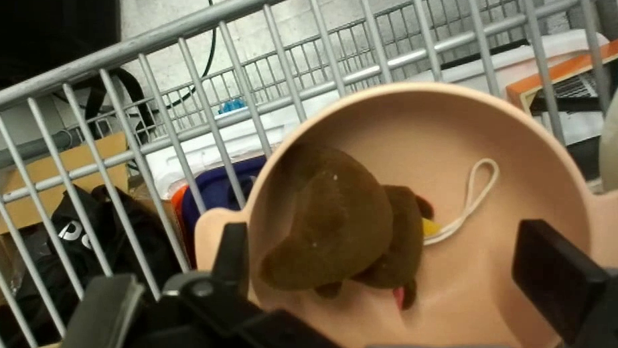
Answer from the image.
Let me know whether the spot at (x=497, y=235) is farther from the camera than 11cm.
yes
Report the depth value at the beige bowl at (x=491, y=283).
approx. 19.9cm
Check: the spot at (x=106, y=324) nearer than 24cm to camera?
yes
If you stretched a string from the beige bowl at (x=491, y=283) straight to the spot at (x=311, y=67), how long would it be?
approx. 70.7cm
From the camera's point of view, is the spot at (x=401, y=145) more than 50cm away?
no
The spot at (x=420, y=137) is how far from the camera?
approx. 18.5cm
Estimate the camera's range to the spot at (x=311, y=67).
approx. 86.4cm
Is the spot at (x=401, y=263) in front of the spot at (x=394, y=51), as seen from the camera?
yes
